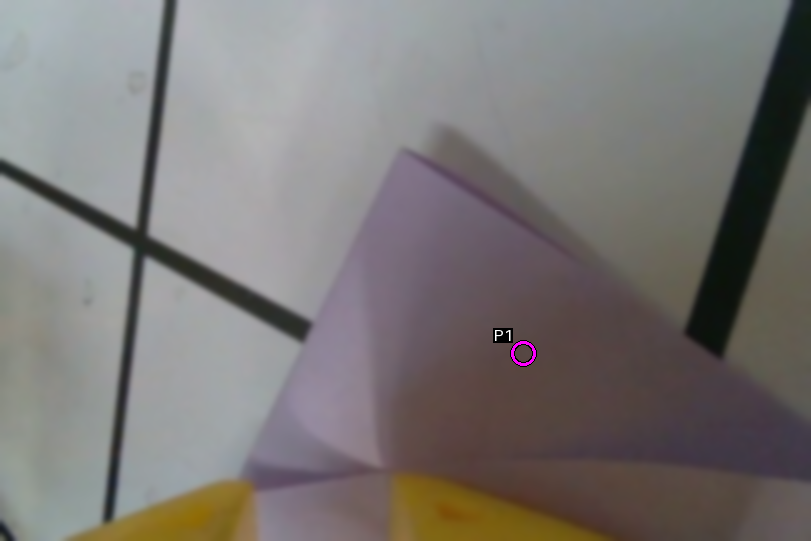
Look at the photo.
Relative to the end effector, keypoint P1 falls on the right.
